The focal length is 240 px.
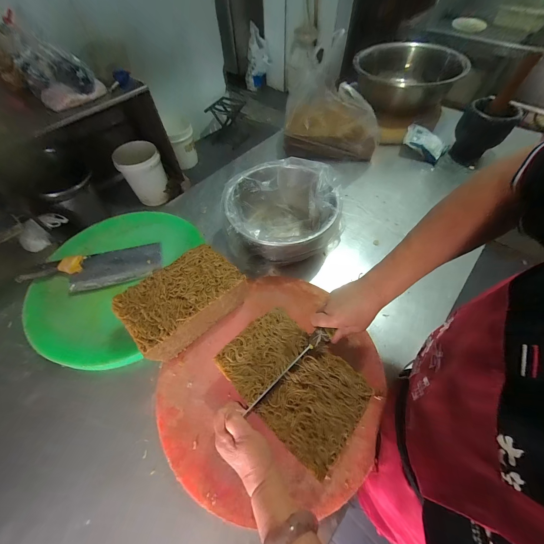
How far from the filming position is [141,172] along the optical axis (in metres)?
1.624

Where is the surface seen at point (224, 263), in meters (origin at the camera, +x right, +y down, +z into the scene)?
(-0.096, -0.017, 0.476)

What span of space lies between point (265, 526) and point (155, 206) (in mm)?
1948

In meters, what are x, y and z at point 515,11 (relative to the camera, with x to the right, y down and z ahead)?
(1.604, -1.717, 1.570)

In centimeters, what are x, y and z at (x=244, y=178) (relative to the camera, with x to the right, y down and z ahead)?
(-6.7, -22.9, 58.1)

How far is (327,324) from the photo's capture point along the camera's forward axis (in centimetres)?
36.7

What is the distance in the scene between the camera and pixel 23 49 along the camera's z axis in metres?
1.079

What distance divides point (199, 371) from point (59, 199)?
5.291 ft

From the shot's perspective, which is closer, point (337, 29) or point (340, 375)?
point (340, 375)

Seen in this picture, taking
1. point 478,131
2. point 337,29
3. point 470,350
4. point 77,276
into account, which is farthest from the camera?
point 478,131

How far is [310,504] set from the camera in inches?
13.28

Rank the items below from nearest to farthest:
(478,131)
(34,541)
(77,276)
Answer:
(34,541) < (77,276) < (478,131)

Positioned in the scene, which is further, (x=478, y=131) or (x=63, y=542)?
(x=478, y=131)

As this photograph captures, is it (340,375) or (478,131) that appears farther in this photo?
(478,131)

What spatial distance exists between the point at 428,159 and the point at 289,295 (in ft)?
2.220

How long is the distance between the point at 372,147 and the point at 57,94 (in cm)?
150.2

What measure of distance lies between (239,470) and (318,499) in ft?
0.461

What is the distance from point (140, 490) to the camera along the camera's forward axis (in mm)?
374

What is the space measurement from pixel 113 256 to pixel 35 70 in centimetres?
128.8

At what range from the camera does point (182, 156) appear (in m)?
2.046

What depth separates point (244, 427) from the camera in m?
0.310

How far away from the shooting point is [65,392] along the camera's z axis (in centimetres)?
44.7

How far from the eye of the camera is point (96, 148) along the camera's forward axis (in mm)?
1465
